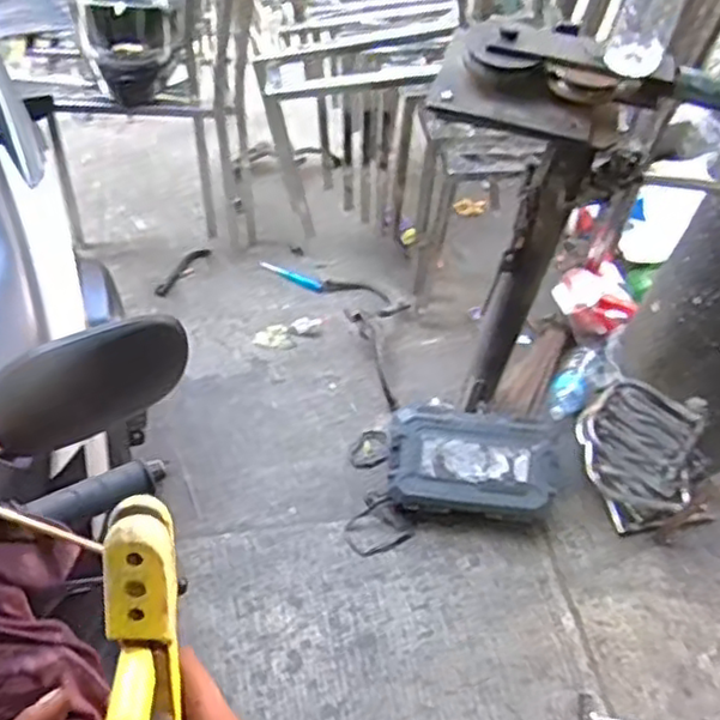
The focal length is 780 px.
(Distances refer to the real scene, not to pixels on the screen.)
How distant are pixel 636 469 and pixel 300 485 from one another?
79.6 centimetres

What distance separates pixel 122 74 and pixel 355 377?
35.00 inches

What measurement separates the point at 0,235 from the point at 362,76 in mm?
1124

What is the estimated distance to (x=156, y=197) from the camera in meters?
2.38

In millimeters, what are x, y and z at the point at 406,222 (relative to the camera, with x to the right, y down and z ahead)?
(125, -368, 2160)

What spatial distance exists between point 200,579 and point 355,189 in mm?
1116

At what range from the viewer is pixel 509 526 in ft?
5.91

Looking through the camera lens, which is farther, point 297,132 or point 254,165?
point 297,132

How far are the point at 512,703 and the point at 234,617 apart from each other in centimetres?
60.4

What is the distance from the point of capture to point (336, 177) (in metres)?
2.17

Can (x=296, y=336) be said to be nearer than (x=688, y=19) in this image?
No

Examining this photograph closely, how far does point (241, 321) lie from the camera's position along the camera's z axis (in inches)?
84.04

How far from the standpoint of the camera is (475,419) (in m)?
1.75

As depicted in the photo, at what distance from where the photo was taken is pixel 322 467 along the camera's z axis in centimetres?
188.1

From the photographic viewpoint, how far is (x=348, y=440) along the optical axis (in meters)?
1.92

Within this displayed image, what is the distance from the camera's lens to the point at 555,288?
2.15 metres

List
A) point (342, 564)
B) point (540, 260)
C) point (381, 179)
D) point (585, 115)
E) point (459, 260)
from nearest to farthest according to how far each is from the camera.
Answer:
1. point (585, 115)
2. point (540, 260)
3. point (342, 564)
4. point (381, 179)
5. point (459, 260)

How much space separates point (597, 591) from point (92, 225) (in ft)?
5.52

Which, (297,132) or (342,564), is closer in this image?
(342,564)

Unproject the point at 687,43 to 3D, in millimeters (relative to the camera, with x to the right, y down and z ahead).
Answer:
(719, -691, 1813)

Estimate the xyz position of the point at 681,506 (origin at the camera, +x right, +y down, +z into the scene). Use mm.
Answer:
(735, 337, 1786)

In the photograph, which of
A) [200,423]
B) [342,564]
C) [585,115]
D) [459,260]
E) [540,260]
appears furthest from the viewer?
[459,260]

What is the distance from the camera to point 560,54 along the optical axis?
4.060 feet
